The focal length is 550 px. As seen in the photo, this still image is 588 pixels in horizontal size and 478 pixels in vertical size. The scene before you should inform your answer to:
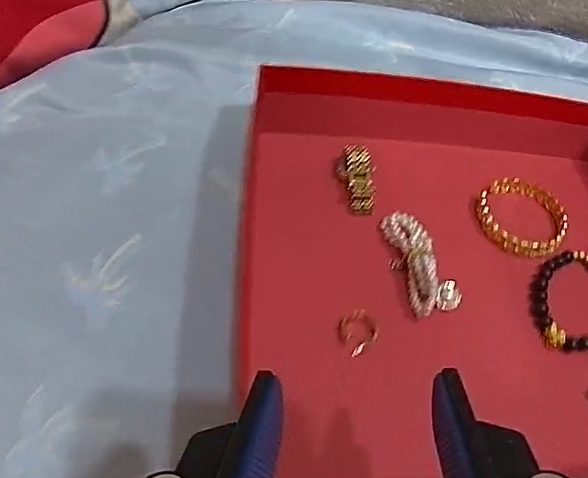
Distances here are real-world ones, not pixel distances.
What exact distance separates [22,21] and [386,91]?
0.25 metres

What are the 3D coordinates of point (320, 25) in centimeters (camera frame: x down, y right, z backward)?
(-16.8, 1.8, -40.7)

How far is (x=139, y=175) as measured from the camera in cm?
30.3

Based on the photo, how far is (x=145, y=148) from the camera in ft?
1.04

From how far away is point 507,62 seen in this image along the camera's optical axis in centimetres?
39.1

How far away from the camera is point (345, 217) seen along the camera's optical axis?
29.2 cm

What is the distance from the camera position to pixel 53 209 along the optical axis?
0.913 feet

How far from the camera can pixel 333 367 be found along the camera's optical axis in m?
0.23

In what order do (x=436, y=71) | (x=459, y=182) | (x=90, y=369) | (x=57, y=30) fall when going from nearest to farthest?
1. (x=90, y=369)
2. (x=459, y=182)
3. (x=57, y=30)
4. (x=436, y=71)

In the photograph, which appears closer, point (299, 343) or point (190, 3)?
point (299, 343)

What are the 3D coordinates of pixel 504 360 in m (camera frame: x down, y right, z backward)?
(0.057, 0.097, -0.237)

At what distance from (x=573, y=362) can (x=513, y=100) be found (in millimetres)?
170

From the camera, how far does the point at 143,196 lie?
0.29 meters

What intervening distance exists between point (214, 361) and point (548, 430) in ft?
0.49

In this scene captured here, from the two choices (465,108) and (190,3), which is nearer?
(465,108)

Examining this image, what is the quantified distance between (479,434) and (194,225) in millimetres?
214

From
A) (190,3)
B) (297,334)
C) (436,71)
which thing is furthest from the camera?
(190,3)

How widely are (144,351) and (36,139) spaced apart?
0.17 meters

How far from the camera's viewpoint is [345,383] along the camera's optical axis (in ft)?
0.74

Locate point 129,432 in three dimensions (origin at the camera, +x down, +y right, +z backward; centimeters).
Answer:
(7.5, -6.6, -20.0)

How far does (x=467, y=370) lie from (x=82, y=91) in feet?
0.95

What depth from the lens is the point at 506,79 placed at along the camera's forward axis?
371 millimetres

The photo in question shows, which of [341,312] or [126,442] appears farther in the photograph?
[341,312]
